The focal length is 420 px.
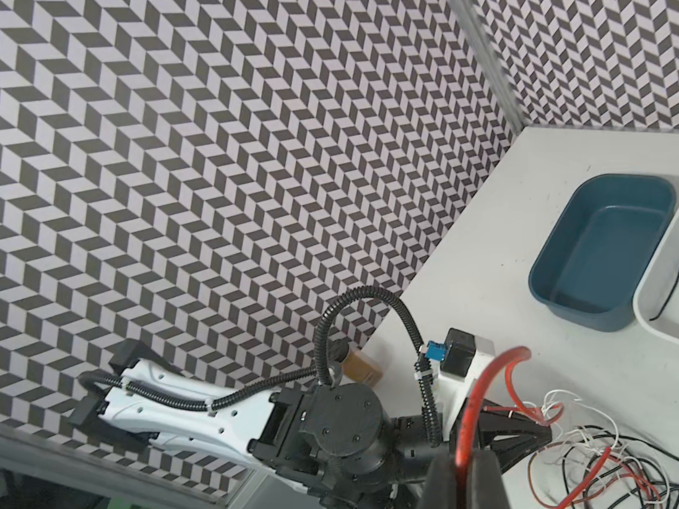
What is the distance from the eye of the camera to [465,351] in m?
0.34

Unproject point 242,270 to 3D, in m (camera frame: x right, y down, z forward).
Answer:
(-0.157, 0.028, 0.802)

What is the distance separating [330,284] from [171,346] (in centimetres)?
28.2

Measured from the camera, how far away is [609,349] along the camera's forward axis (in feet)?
1.71

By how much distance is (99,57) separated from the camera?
0.66 metres

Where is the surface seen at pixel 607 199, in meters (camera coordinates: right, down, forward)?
(0.468, -0.090, 0.636)

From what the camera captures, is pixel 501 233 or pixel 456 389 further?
pixel 501 233

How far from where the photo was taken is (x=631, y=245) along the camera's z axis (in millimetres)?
590

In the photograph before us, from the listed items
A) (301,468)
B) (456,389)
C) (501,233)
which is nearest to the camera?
(456,389)

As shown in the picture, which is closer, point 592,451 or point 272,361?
point 592,451

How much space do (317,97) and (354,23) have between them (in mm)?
148

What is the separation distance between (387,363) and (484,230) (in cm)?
33.6

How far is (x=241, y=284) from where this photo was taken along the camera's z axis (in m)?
0.81

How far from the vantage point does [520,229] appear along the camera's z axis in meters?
0.78

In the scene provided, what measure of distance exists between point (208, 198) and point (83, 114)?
0.594 ft

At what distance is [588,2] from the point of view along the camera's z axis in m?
0.60

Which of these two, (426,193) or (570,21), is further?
(426,193)

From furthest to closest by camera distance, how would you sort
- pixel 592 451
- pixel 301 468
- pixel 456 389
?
pixel 592 451, pixel 301 468, pixel 456 389

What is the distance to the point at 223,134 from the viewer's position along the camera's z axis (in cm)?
73.7

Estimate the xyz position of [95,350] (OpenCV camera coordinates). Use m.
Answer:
(-0.347, 0.134, 0.741)

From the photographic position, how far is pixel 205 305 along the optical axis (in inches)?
31.15

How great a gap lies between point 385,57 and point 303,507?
2.603 feet

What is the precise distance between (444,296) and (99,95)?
630 mm
